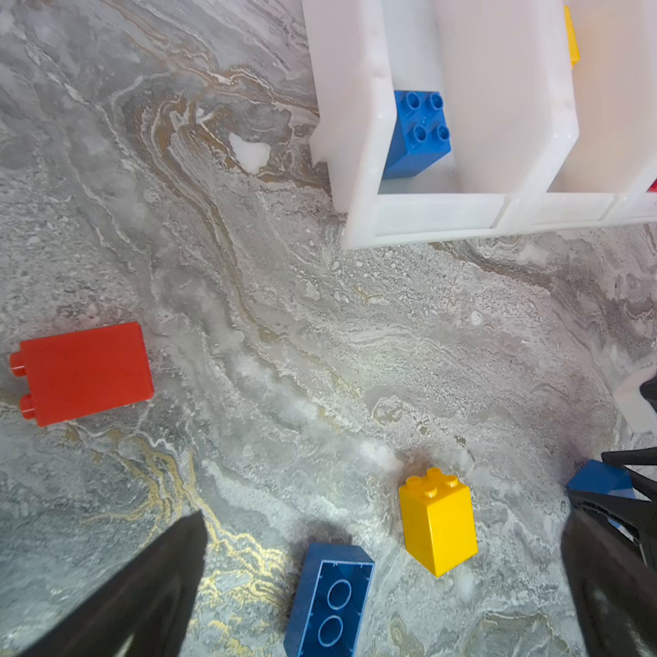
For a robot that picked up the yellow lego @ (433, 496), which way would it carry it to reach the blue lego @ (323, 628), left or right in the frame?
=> left
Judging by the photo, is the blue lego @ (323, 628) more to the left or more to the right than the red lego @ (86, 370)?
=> right
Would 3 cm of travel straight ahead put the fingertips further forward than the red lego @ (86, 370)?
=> No
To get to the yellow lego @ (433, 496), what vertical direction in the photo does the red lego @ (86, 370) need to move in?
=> down
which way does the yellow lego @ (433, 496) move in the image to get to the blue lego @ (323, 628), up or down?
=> down
